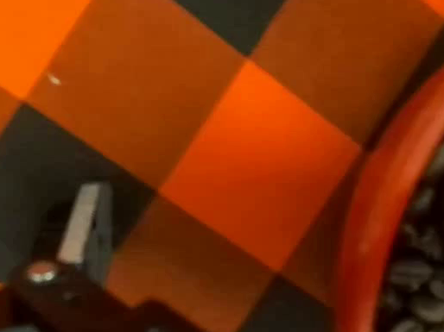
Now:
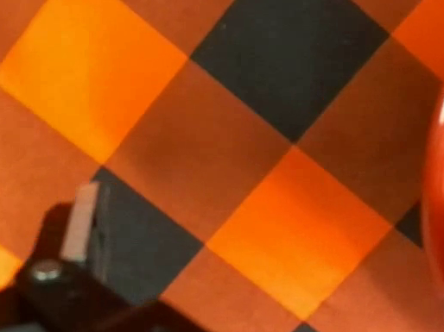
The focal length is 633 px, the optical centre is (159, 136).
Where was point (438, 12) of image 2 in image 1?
[205, 163]
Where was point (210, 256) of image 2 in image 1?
out of view
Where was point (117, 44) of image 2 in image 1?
out of view
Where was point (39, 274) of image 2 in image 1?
on the gripper
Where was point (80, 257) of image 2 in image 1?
on the gripper
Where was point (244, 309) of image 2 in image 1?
out of view
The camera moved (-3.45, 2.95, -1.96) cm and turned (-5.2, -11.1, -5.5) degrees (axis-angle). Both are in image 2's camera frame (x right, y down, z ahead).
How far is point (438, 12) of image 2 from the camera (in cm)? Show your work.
Match in image 1: (205, 163)
Lens distortion: small
Corrected for the turn = (205, 163) rotated by (5.2, 11.1, 5.5) degrees = (331, 116)
Disparity in x = 331 - 438 = -107 px
Pixels from centre = 331 - 159 = 172 px
Depth = (focal length × move right - pixels from centre × move ahead) / disparity = (633 × (-3.45) - 172 × (-1.96)) / (-107) = (-2183.85 - (-337.12)) / (-107) = -1846.73 / (-107) = 17.3 cm
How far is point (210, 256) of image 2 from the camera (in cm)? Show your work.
Match in image 1: out of view, so can't triangulate
Depth by eye ≈ 19.5 cm
